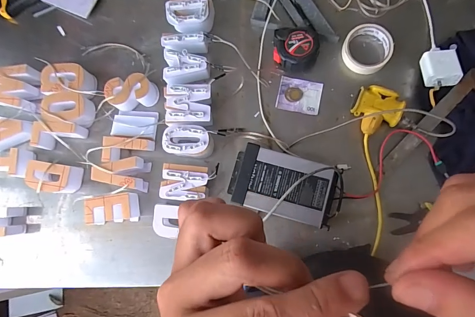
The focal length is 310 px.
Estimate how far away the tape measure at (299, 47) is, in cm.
59.7
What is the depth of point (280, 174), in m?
0.532
